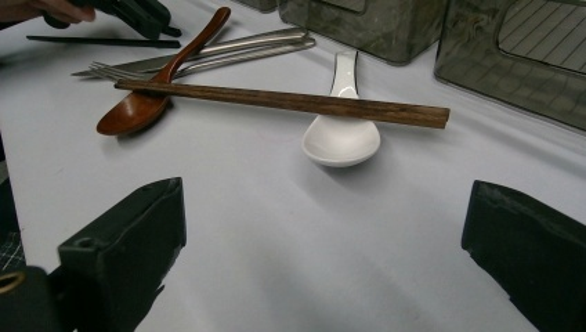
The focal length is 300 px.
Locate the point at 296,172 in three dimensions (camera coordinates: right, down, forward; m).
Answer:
(0.002, 0.004, 0.174)

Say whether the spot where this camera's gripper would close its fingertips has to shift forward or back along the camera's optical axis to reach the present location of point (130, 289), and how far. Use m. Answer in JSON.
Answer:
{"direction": "back", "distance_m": 0.048}

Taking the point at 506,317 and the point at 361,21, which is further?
the point at 361,21

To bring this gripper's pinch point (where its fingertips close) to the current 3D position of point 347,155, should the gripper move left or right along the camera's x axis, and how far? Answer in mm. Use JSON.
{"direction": "right", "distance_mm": 20}

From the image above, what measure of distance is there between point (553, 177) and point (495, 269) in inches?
4.17

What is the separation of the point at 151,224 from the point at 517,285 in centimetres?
8.6

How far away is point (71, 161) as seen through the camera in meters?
0.219

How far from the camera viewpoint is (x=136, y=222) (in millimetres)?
66

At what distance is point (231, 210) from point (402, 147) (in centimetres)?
10.3

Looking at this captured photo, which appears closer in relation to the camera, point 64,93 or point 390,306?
point 390,306

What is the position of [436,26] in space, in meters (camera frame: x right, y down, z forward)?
(0.106, -0.102, 0.220)

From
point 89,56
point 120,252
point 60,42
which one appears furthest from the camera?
point 60,42

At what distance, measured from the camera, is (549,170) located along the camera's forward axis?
146mm

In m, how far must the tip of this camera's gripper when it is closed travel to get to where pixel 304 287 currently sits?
0.051

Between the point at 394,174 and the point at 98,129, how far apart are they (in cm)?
20.1

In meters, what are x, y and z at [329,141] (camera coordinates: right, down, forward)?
(0.021, -0.014, 0.173)

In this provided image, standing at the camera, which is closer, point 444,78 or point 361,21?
point 444,78

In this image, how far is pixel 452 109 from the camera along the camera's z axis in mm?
184

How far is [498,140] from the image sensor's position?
0.164 m

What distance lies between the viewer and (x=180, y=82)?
261 mm

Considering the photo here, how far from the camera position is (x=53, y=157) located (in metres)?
0.226

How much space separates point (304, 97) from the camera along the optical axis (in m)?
0.187

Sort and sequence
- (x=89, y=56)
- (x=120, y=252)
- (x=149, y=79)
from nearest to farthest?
(x=120, y=252) < (x=149, y=79) < (x=89, y=56)

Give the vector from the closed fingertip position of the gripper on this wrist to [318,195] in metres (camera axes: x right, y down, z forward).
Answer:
(0.005, 0.009, 0.049)

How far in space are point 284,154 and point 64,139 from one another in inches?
7.29

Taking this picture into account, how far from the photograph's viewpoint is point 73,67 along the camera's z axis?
31.9cm

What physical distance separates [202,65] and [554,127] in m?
0.254
